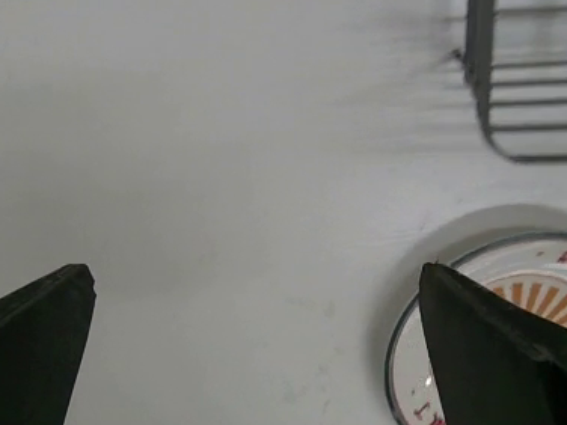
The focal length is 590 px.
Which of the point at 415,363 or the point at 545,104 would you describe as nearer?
the point at 545,104

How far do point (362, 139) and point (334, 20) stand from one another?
0.244ft

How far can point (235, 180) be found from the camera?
379 millimetres

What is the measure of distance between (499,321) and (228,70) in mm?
284

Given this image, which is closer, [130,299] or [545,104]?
[545,104]

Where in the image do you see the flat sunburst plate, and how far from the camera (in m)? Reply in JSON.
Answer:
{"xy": [560, 293], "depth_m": 0.408}

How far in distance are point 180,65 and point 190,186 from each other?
0.076m

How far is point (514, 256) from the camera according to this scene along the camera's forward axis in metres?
0.392

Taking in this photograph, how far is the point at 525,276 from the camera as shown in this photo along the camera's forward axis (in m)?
0.401

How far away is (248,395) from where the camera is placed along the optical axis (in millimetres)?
436

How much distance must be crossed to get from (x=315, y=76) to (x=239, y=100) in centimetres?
4.9

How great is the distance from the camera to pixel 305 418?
0.445 metres

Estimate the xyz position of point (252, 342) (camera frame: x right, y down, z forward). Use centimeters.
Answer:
(-2.2, 9.3, 42.1)

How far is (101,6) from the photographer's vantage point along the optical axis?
1.119 ft

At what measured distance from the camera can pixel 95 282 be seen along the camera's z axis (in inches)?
15.84

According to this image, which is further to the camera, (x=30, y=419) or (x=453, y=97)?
(x=453, y=97)

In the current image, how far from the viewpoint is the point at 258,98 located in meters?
0.362

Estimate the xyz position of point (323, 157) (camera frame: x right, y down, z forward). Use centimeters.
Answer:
(2.5, -3.5, 37.6)
